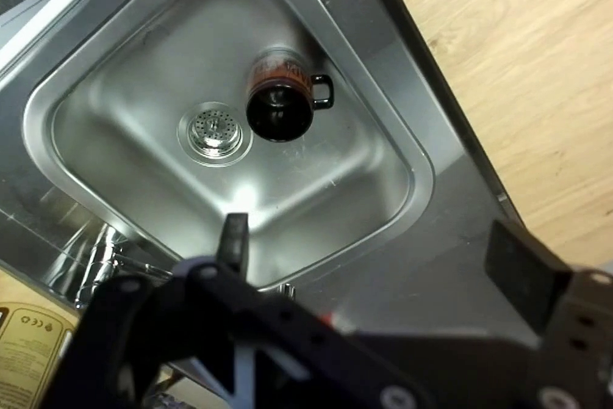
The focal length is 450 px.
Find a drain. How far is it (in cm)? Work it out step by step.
Pixel: (213, 133)
Edge pixels: (196, 106), (233, 162)
Apparent size = √((233 − 196)² + (162 − 106)²) = 67 px
Actual size ≈ 11.1 cm
Distance = focal length × actual size ÷ apparent size = 450 × 11.1 ÷ 67 = 74.6 cm
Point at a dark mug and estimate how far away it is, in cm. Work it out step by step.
Pixel: (281, 107)
Edge pixels: (258, 135), (304, 68)
Apparent size = √((304 − 258)² + (135 − 68)²) = 81 px
Actual size ≈ 10.4 cm
Distance = focal length × actual size ÷ apparent size = 450 × 10.4 ÷ 81 = 57.8 cm
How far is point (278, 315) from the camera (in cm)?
9.1
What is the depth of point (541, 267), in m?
0.128
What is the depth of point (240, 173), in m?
0.759
